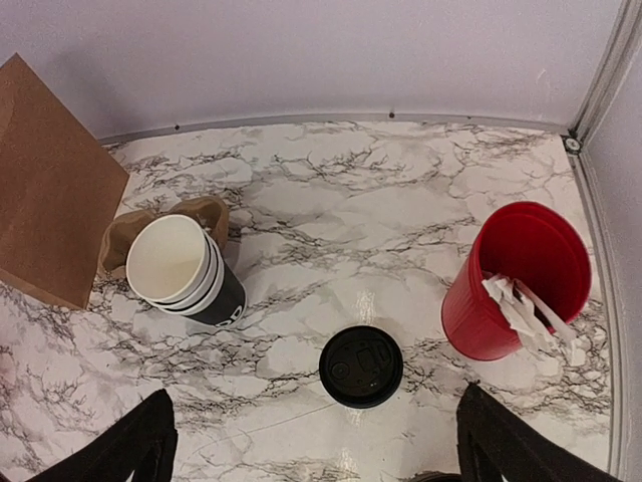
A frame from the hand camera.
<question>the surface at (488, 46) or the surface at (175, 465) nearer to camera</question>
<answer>The surface at (175, 465).</answer>
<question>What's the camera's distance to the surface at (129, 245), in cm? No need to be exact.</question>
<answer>50 centimetres.</answer>
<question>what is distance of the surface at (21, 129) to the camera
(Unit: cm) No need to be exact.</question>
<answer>34 centimetres.</answer>
